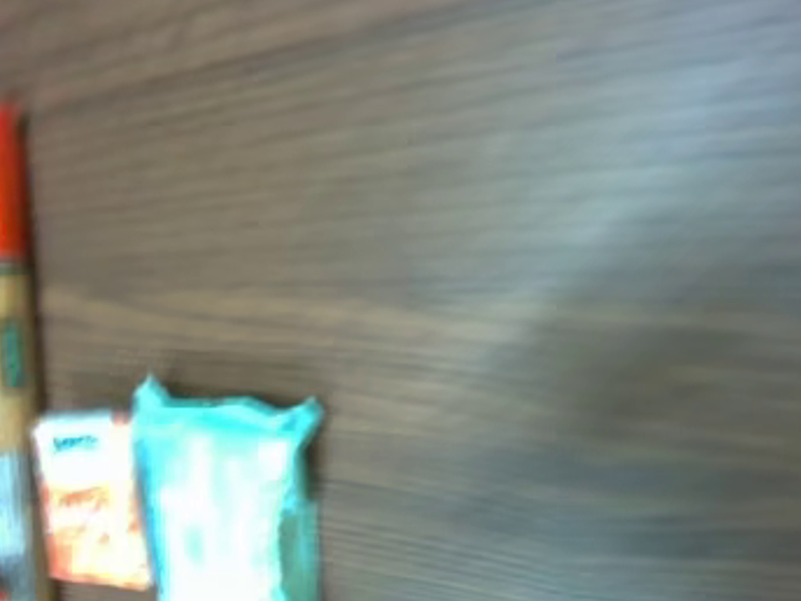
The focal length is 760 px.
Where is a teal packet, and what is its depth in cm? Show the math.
Location: (217, 446)
Edges: (151, 542), (316, 536)
Span in pixels = √((316 − 151)² + (542 − 536)²) = 165 px
Actual span ≈ 6.9 cm
Distance from the camera = focal length × actual span ÷ span in pixels = 760 × 6.9 ÷ 165 = 31.8 cm
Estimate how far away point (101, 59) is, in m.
0.31
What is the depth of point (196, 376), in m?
0.32
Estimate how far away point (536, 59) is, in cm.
25.4
